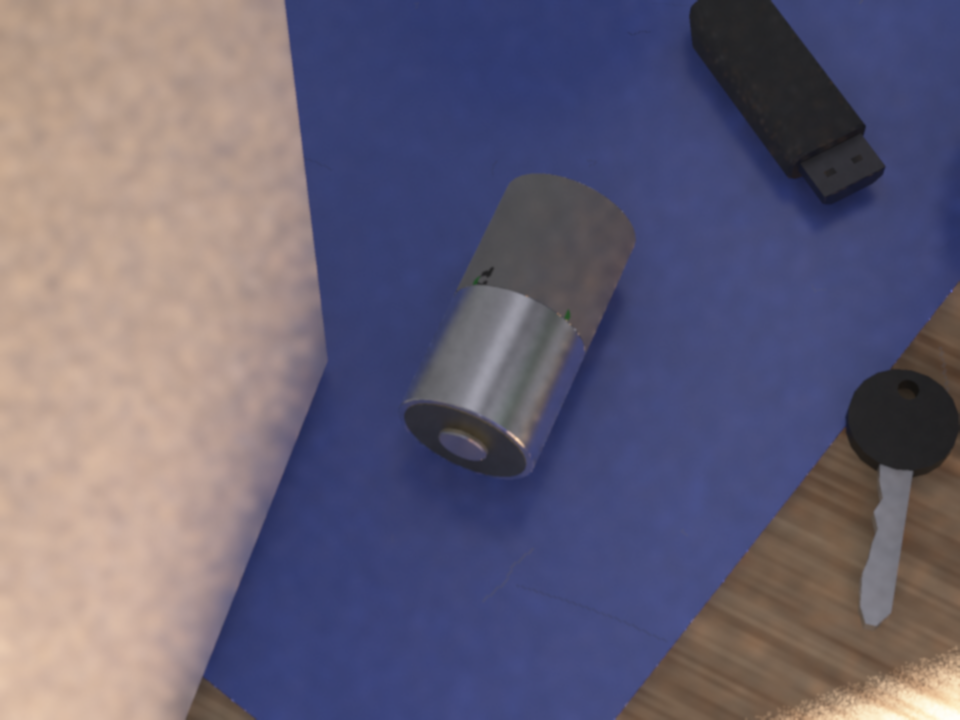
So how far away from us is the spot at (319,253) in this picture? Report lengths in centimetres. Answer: 41.0
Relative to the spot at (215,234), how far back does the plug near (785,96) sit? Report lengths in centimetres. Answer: 11.9
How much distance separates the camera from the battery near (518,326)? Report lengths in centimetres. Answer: 37.4
